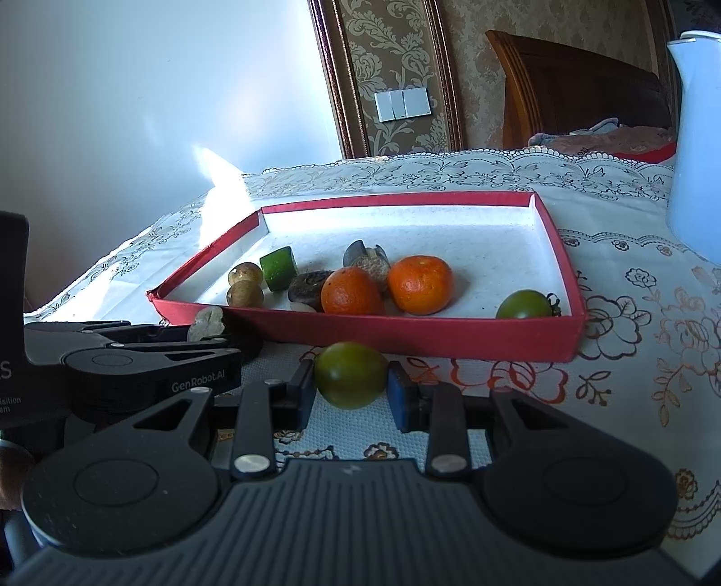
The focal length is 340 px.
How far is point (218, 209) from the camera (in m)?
0.576
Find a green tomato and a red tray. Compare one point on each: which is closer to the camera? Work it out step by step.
Green tomato: at (351, 373), depth: about 12.8 cm
Red tray: at (499, 240), depth: about 27.9 cm
Depths: 12.8 < 27.9
Answer: green tomato
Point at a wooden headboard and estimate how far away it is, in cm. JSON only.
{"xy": [559, 88], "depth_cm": 94.8}
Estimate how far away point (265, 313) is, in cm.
20.1
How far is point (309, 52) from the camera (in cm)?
75.9
